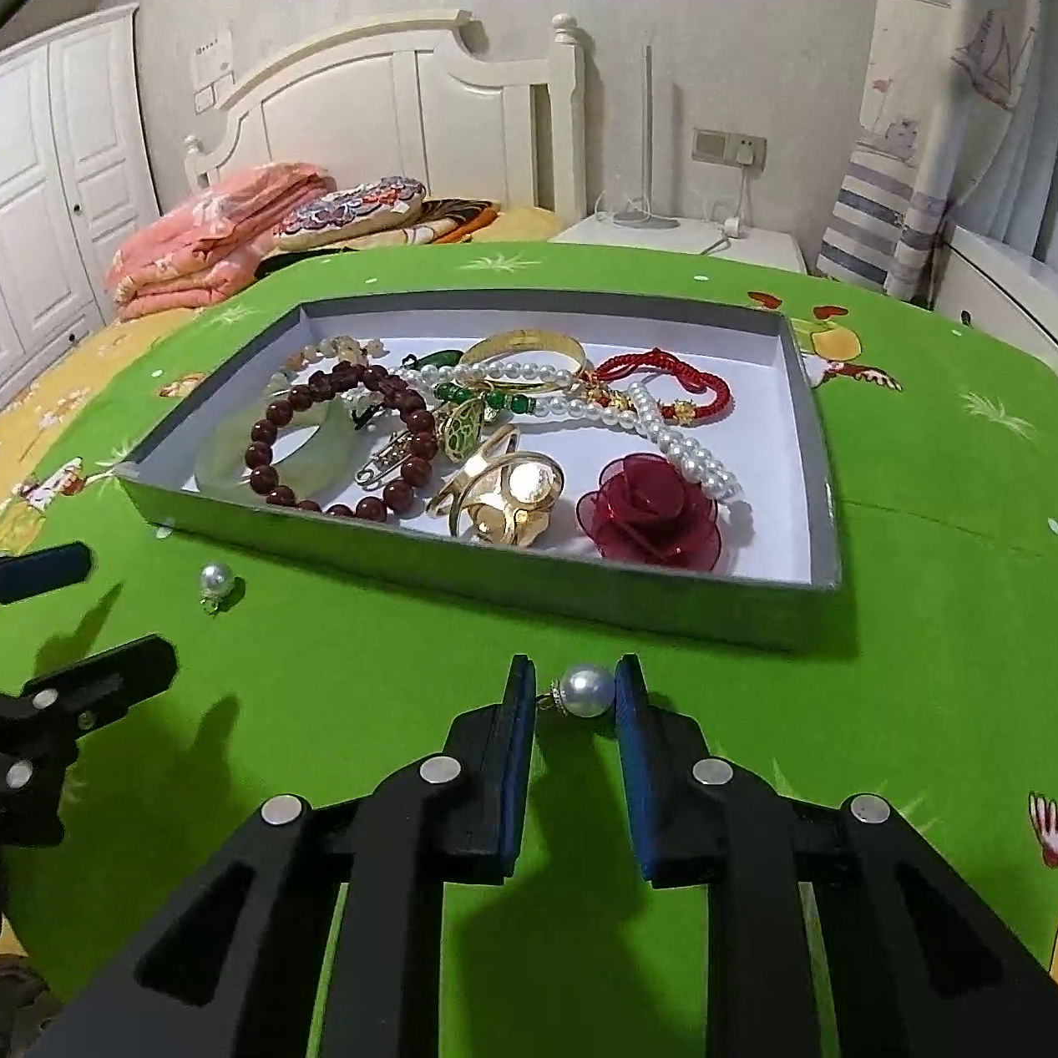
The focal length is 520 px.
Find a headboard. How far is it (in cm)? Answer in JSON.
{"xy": [434, 129], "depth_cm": 101.3}
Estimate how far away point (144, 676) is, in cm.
11.0
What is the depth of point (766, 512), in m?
0.17
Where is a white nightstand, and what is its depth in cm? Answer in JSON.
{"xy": [764, 246], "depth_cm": 90.1}
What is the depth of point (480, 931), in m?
0.09
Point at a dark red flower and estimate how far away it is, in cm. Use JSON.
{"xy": [643, 513], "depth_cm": 15.0}
